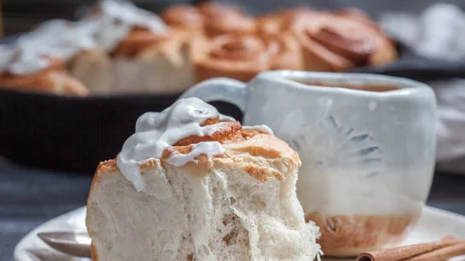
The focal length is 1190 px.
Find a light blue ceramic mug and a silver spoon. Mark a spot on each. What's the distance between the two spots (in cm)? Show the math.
Light blue ceramic mug: at (346, 148), depth ≈ 54.1 cm
Silver spoon: at (68, 242), depth ≈ 54.7 cm
Difference across the image ≈ 13.5 cm
Depth difference = 54.7 − 54.1 = 0.6 cm
Total distance = √(difference across the image² + depth difference²) = √(13.5² + 0.6²) = 13.5 cm
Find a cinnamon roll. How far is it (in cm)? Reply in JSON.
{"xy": [200, 205], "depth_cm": 47.8}
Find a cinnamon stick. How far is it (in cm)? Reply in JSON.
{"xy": [398, 253], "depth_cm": 52.7}
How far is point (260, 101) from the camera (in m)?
0.557
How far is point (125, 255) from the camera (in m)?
0.494
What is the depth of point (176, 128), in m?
0.492
